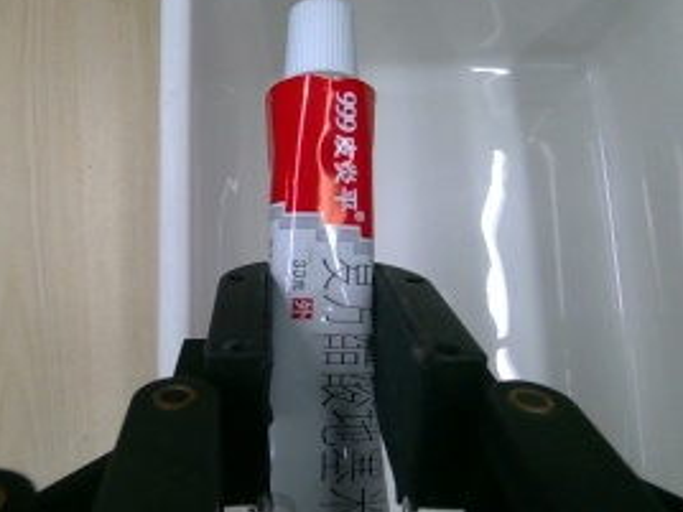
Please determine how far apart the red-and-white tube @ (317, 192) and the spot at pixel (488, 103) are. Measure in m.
Close to 0.198 m.
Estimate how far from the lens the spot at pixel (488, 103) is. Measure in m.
0.267 m.
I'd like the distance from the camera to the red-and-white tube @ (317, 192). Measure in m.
Maybe 0.091 m.
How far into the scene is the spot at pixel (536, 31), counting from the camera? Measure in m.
That's 0.248 m.
